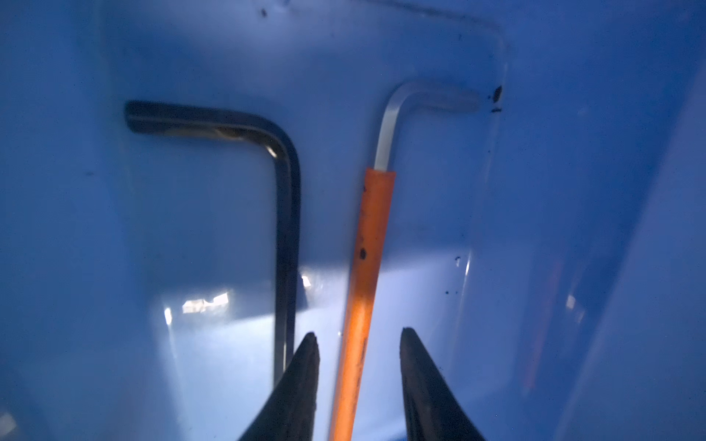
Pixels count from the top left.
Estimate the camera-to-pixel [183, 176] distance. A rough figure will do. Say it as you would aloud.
seventy-six millimetres
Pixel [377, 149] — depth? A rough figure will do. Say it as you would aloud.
ninety-four millimetres
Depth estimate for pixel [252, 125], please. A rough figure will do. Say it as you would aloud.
seventy-seven millimetres
